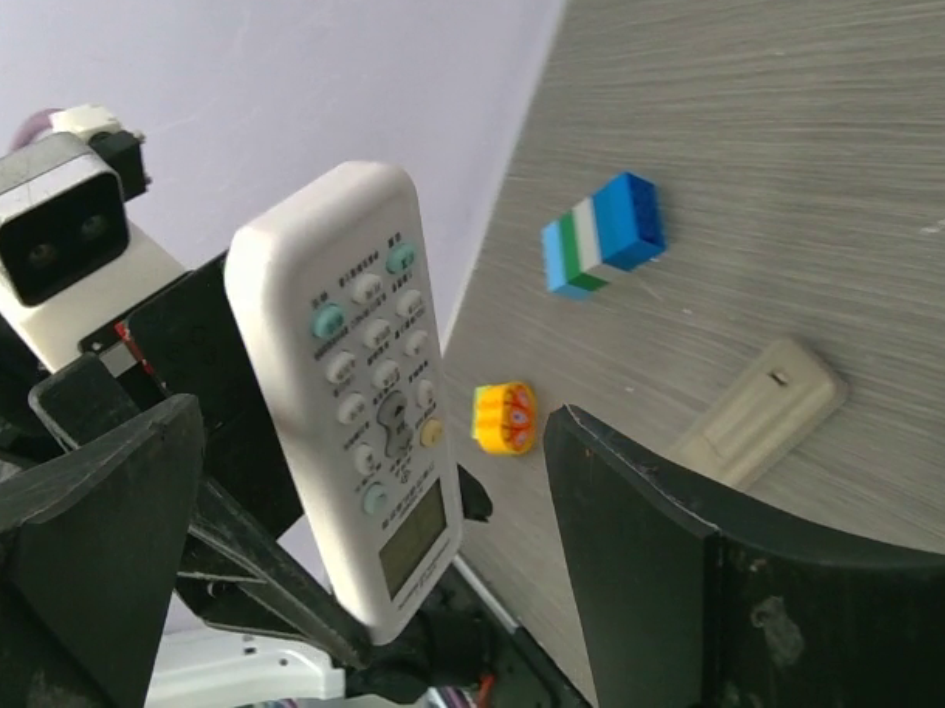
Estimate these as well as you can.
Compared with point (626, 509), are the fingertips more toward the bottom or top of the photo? The fingertips are nearer the top of the photo than point (626, 509).
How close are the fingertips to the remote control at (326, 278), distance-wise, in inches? That's about 1.3 inches.
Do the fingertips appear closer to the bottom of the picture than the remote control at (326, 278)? Yes.
